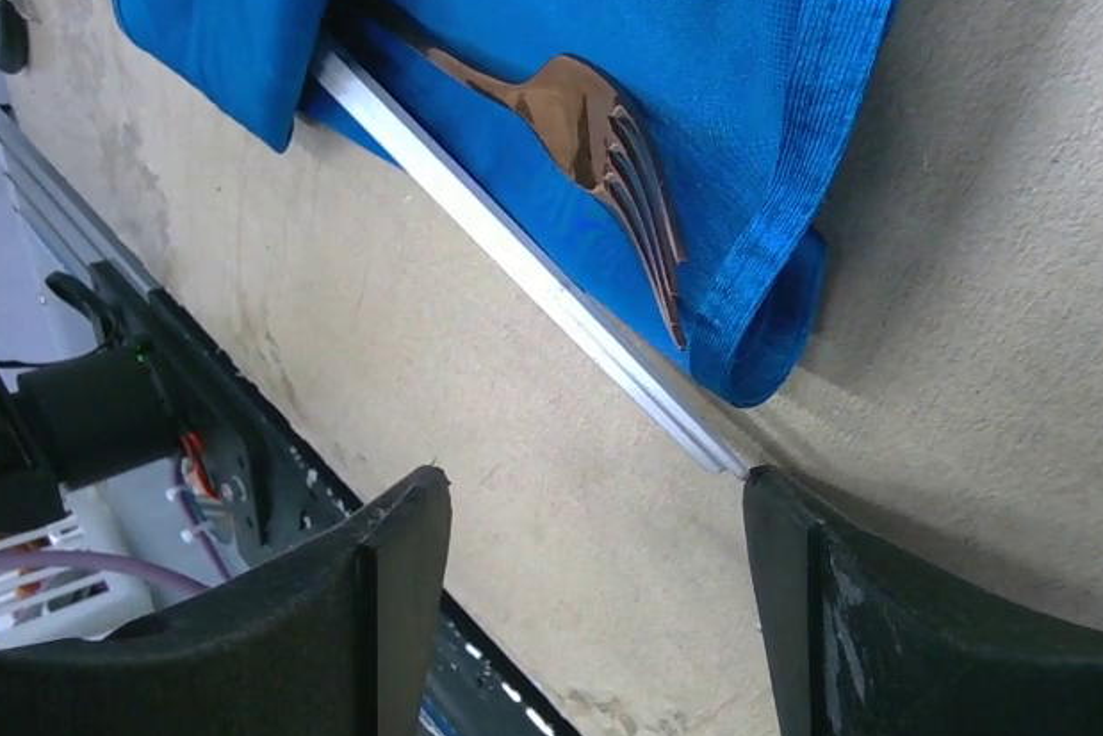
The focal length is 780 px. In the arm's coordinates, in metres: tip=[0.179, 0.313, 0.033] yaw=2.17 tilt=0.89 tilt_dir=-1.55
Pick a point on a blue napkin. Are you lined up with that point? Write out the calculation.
Blue napkin: at (735, 41)
Where the gripper would land if lowered straight down: (667, 443)
Error right in the picture ≈ 0.024 m
Error up in the picture ≈ 0.078 m
Picture right, in the arm's axes = (cos(yaw), sin(yaw)) = (cos(2.17), sin(2.17)) = (-0.564, 0.826)
Picture up, in the arm's axes = (-sin(yaw), cos(yaw)) = (-0.826, -0.564)
Move = error right × picture right + error up × picture up = 0.024 × (-0.564, 0.826) + 0.078 × (-0.826, -0.564) = (-0.078, -0.024) m
New position = tip + move = (0.179, 0.313) + (-0.078, -0.024) = (0.101, 0.289) m
Length of the move = √((-0.078)² + (-0.024)²) = 0.082 m
Lined up (within 0.02 m)? 0.082 ≥ 0.02, so no
